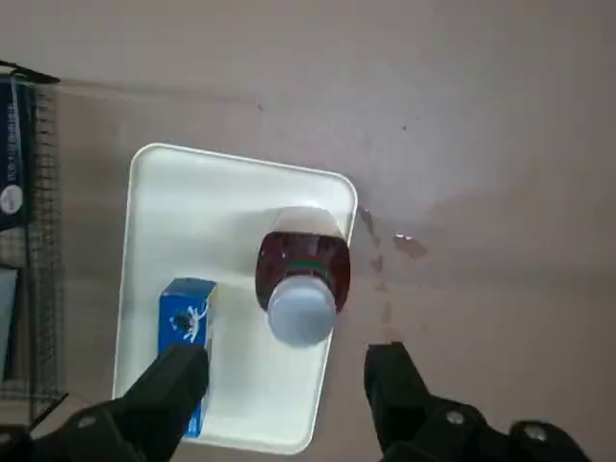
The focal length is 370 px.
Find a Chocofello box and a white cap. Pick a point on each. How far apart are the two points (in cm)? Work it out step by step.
Chocofello box: at (185, 312), depth: about 40.4 cm
White cap: at (302, 303), depth: about 21.3 cm
Difference in the image plane: about 13.9 cm
Depth difference = 40.4 - 21.3 = 19.1 cm
Total distance = sqrt(difference in the image plane^2 + depth difference^2) = sqrt(13.9^2 + 19.1^2) = 23.6 cm
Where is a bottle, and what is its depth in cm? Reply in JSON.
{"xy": [302, 278], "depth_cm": 22.2}
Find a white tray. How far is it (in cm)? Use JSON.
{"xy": [202, 207], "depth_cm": 44.5}
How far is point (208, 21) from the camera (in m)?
0.410
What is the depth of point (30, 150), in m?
0.416
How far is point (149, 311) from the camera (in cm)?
46.7
